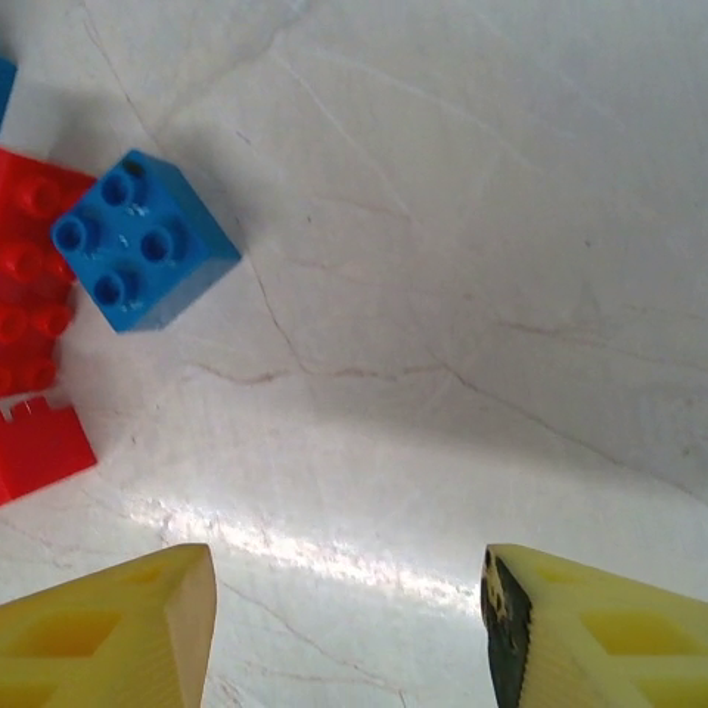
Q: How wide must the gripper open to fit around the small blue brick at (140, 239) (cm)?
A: The small blue brick at (140, 239): about 3.4 cm.
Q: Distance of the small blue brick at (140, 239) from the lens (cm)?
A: 13.0 cm, roughly.
